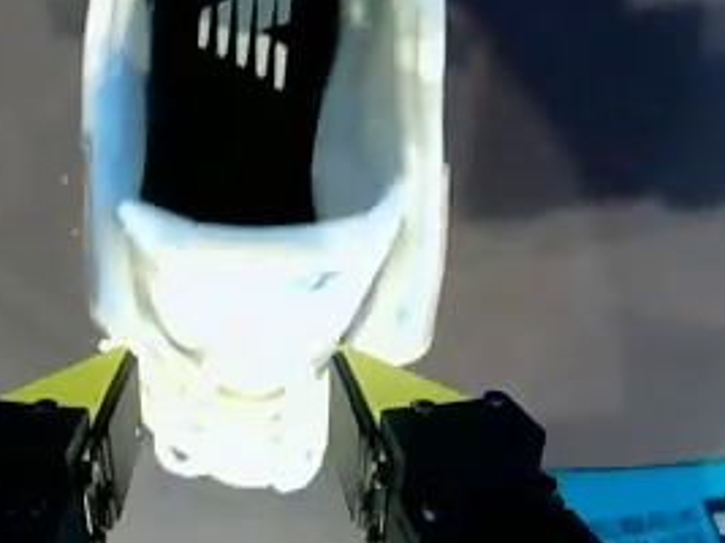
Q1. distance the surface at (528, 55) and the surface at (503, 281)
Measure in cm. Just the number.
A1. 10.9

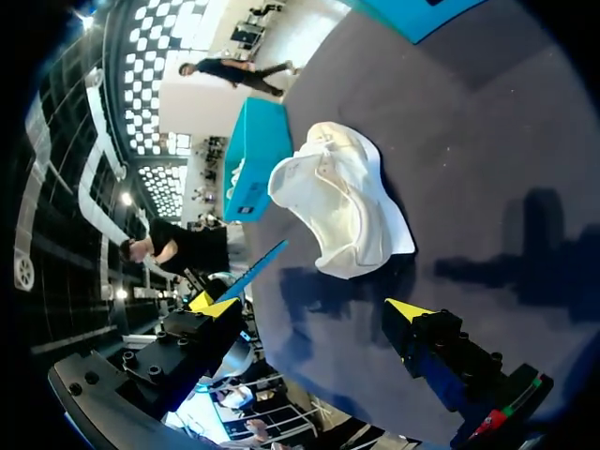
Q2. distance the surface at (317, 316) and the surface at (338, 241)
Measure in cm. Just the number.
A2. 24.3

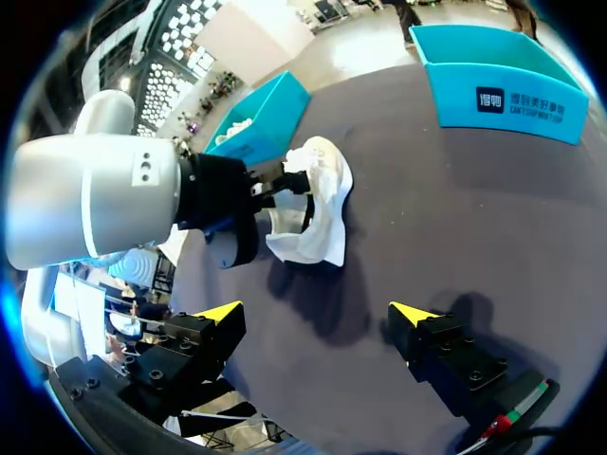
Q3. distance the surface at (170, 277) and the surface at (293, 383)
Measure in cm. Just the number.
A3. 393.1

